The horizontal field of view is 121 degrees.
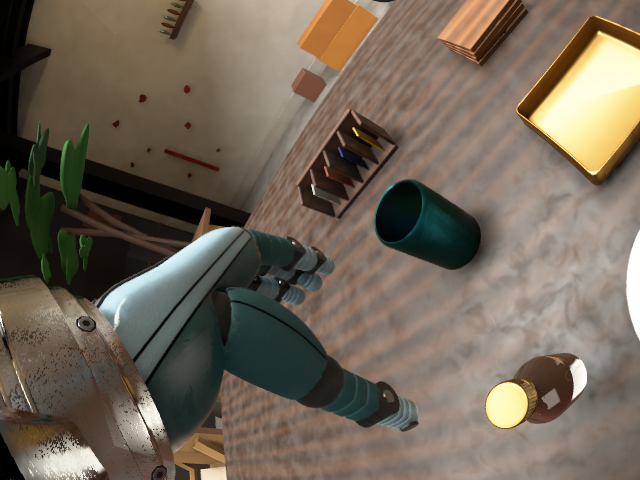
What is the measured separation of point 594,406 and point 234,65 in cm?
418.2

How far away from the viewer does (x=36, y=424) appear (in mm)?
13

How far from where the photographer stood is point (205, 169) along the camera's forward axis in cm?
435.8

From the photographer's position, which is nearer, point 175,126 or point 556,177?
point 556,177

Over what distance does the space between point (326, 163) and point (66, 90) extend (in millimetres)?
4613

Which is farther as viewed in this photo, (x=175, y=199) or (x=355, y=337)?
(x=175, y=199)

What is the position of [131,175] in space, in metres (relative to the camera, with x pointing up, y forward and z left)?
(0.623, 2.508, 1.822)

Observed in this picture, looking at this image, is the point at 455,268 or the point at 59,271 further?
the point at 59,271

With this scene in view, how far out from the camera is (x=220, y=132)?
3978 mm

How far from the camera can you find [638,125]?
182mm

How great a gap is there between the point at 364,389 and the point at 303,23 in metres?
4.045

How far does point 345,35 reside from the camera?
2.760 metres

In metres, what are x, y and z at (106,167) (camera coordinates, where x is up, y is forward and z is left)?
(0.697, 2.369, 2.053)

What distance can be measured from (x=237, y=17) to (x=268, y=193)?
121.04 inches

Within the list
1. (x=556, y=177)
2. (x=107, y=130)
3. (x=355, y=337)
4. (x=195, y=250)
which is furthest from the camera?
(x=107, y=130)

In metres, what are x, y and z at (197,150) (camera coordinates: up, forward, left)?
(1.317, 4.100, 1.803)

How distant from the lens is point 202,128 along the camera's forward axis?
152.45 inches

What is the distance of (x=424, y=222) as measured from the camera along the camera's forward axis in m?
0.325

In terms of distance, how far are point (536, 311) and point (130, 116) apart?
467.4cm

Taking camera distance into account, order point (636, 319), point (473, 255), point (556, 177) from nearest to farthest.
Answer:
1. point (636, 319)
2. point (556, 177)
3. point (473, 255)

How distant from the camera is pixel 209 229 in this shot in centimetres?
248.0

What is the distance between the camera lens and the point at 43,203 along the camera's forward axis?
1.819 m

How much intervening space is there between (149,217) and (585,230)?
18.396 feet
